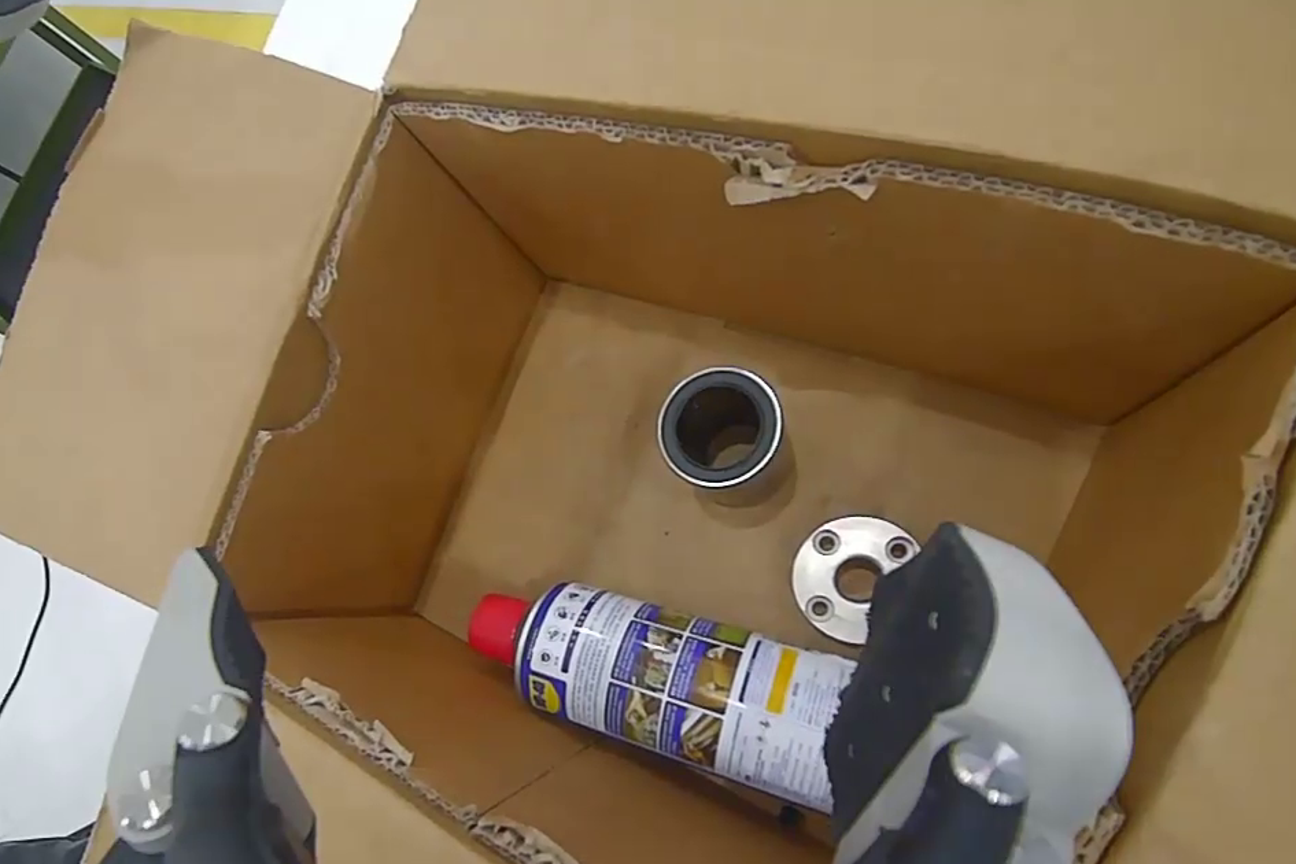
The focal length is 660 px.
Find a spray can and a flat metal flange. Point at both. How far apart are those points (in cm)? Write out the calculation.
Spray can: at (669, 678), depth ≈ 27.3 cm
Flat metal flange: at (844, 584), depth ≈ 29.5 cm
Difference in the image plane ≈ 9.0 cm
Depth difference = 29.5 - 27.3 = 2.2 cm
Distance = √(difference in the image plane² + depth difference²) = √(9.0² + 2.2²) = 9.3 cm
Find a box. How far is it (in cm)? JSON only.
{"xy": [808, 273], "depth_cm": 25.2}
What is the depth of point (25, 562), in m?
1.511
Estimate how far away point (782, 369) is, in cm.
33.2
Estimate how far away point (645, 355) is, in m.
0.362
